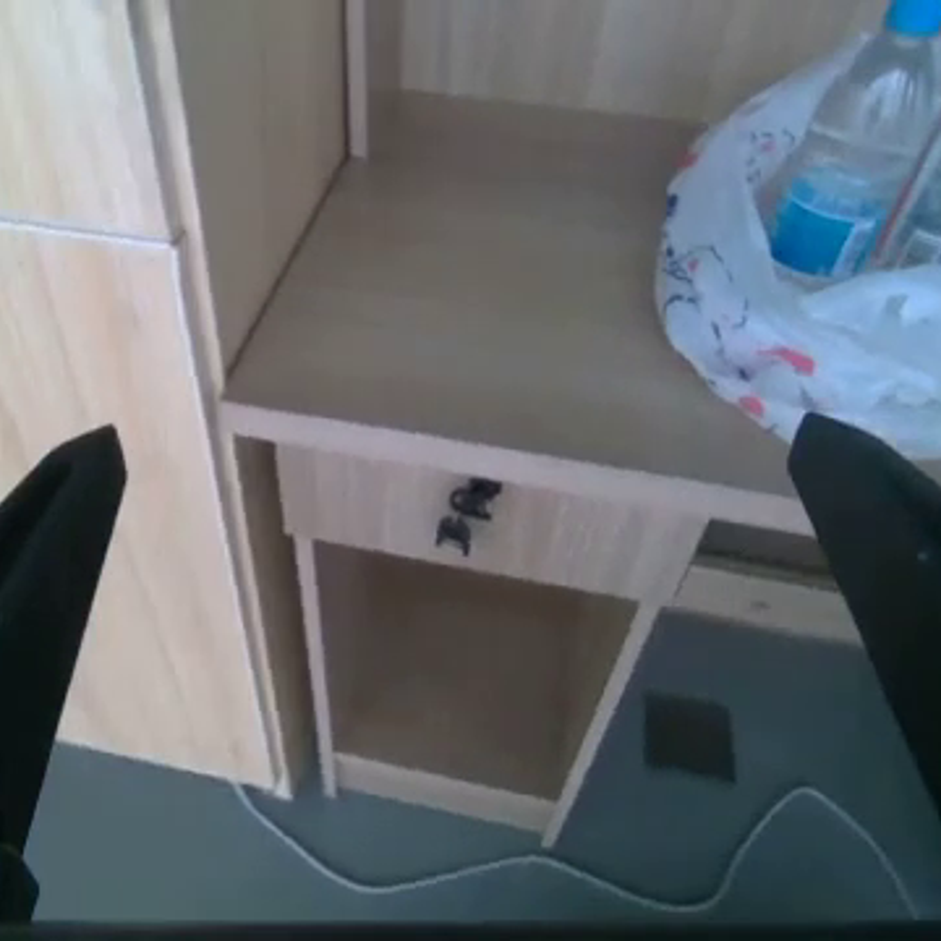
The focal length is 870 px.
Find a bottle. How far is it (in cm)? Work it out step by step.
Position in the image: (829, 194)
Edge pixels: (820, 106), (911, 167)
Size in the image = √((911 − 820)² + (167 − 106)²) = 110 px
True size ≈ 6.4 cm
Distance = focal length × true size / size in the image = 870 × 6.4 / 110 = 50.6 cm
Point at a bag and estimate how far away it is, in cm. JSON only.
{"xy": [900, 351], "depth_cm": 45.7}
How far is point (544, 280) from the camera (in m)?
0.63
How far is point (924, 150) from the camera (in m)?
0.55
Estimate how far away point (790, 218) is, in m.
0.53
